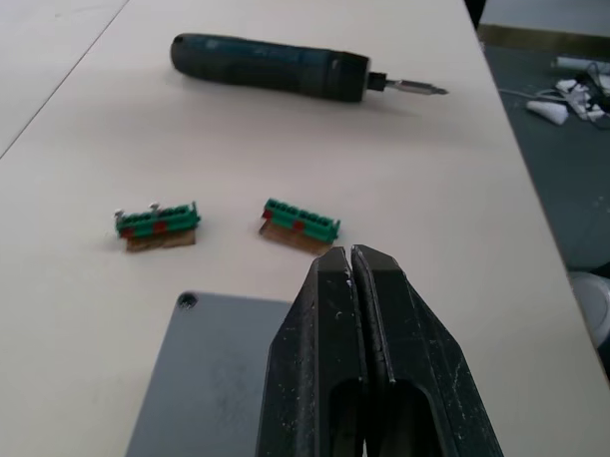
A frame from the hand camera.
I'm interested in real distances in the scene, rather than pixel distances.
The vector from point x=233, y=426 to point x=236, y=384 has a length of 0.013 metres.
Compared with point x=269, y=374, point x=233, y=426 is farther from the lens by 0.064 metres.
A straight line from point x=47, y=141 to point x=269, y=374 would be 0.319 metres long.
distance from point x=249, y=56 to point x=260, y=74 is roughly 0.017 metres
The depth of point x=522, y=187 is 0.296 metres.
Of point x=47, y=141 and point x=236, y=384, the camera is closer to point x=236, y=384.
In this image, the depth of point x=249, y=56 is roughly 0.330 metres.
